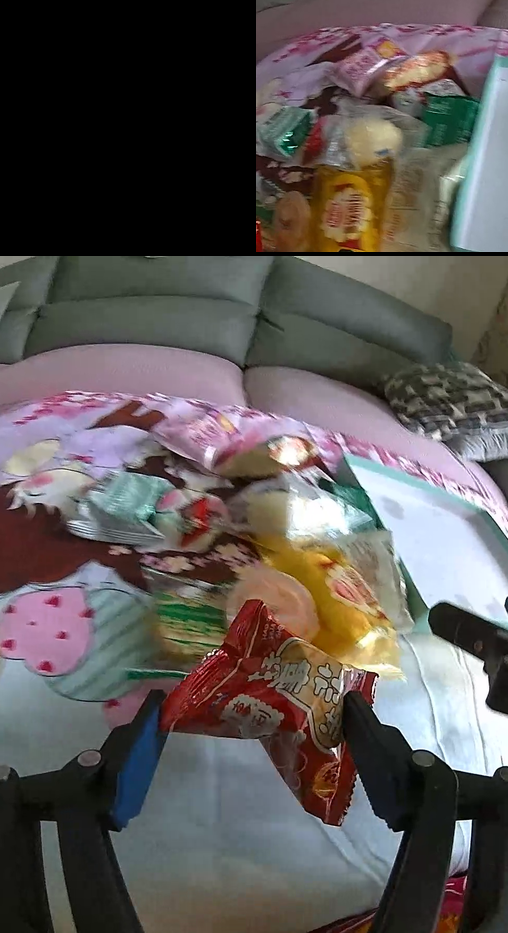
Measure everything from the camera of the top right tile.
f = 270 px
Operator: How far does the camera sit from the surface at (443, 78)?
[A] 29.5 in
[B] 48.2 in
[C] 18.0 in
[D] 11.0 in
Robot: [D] 11.0 in
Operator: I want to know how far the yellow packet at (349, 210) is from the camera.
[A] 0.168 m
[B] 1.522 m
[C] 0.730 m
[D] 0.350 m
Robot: [A] 0.168 m
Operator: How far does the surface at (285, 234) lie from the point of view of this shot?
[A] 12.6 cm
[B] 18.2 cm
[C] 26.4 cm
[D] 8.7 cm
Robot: [B] 18.2 cm
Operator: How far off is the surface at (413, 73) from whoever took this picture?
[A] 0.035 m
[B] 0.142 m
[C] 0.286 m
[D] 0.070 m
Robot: [C] 0.286 m
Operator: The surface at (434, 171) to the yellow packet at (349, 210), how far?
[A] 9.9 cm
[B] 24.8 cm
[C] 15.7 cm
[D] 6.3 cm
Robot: [D] 6.3 cm
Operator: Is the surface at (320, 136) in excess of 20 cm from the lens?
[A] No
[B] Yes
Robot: [B] Yes
